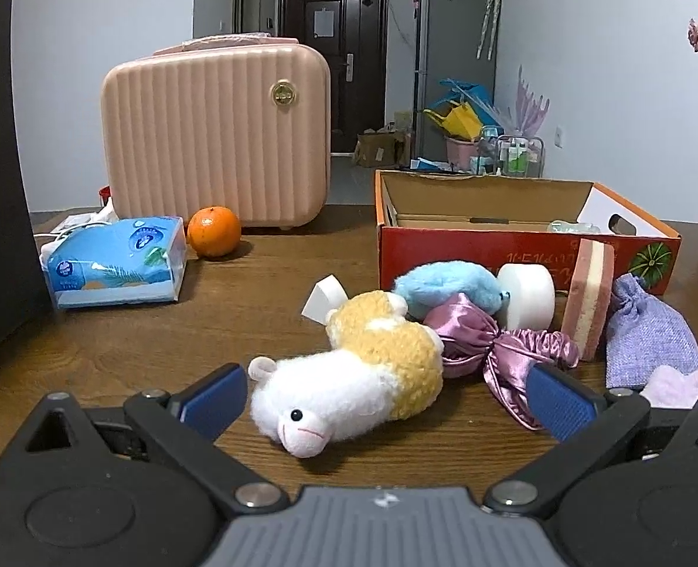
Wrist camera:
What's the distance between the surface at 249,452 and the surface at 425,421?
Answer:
11.1 cm
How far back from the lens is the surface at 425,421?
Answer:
26.6 cm
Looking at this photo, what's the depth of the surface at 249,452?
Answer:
24.4 cm
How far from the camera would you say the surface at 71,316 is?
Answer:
37.3 cm
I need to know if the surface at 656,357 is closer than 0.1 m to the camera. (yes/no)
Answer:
no
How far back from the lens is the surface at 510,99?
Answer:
239.2 cm
